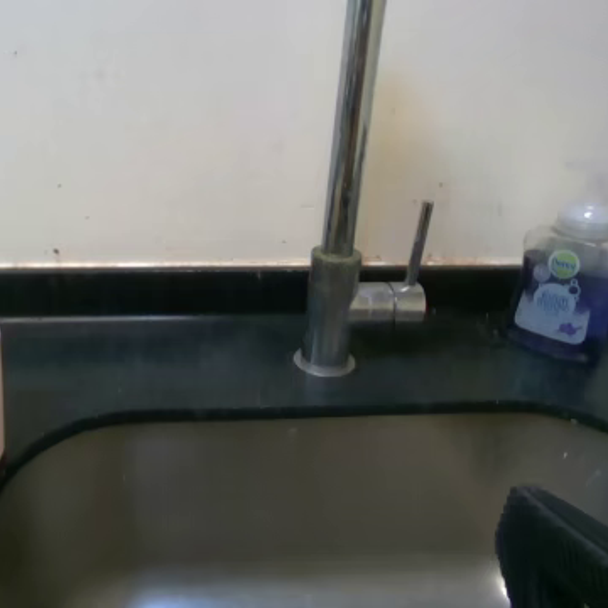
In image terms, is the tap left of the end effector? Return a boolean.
false
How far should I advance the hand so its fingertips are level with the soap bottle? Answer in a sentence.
To be level with the soap bottle, the gripper must still advance 31.1 centimetres.
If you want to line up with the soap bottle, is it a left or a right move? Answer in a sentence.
Relative to my fingers, the soap bottle is on my right.
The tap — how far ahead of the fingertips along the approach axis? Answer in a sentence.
Along where the gripper points, the separation between its tips and the tap is 26.2 centimetres.
